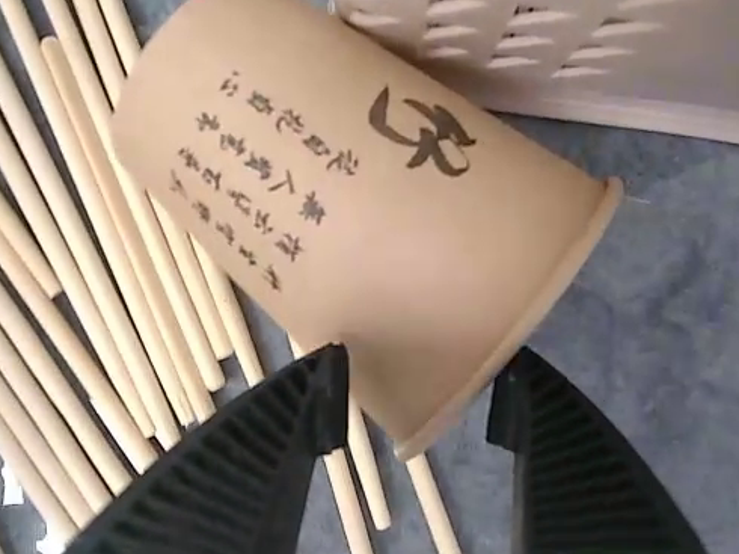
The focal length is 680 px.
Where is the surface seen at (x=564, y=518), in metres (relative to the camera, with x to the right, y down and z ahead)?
(0.025, 0.031, 0.087)

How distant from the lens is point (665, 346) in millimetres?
186

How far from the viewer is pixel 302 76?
0.431ft

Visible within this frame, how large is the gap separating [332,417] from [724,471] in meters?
0.127

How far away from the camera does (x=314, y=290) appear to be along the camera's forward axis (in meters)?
0.131

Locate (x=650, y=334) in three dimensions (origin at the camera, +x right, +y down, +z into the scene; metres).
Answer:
(0.078, 0.016, 0.187)

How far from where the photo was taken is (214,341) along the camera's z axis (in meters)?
0.188

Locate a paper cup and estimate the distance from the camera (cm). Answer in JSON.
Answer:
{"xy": [358, 228], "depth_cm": 12.3}

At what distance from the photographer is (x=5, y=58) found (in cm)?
19.2

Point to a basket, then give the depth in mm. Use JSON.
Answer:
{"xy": [582, 0], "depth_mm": 113}

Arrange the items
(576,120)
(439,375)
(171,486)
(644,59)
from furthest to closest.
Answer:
(576,120)
(644,59)
(439,375)
(171,486)

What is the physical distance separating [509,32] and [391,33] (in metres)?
0.025

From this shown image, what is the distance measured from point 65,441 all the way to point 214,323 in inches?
1.99

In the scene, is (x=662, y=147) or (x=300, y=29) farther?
(x=662, y=147)

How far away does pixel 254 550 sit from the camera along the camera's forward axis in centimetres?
8.4

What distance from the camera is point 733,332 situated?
18.6cm

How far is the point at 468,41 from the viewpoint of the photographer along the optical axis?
14.0 centimetres

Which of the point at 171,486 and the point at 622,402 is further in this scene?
the point at 622,402
